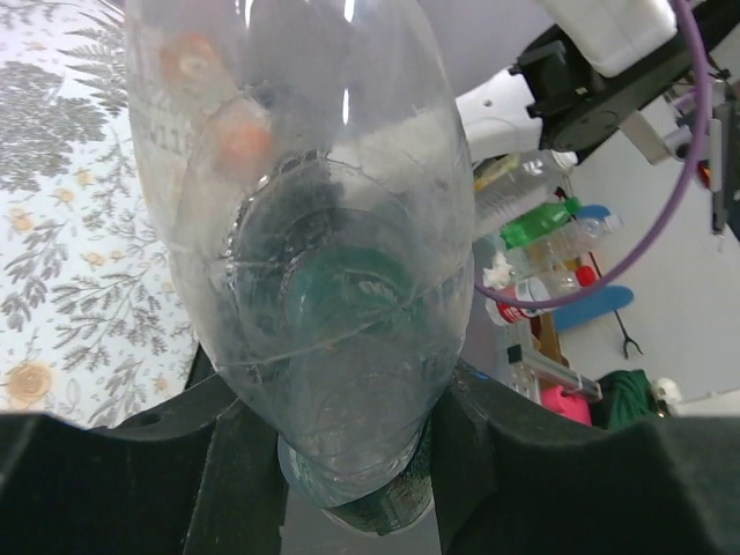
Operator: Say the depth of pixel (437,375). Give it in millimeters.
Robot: 90
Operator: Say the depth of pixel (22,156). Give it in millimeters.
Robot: 409
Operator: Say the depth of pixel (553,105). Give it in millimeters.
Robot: 374
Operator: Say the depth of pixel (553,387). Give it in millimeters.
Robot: 806
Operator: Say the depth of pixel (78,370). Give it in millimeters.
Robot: 368
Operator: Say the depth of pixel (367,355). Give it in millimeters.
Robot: 80
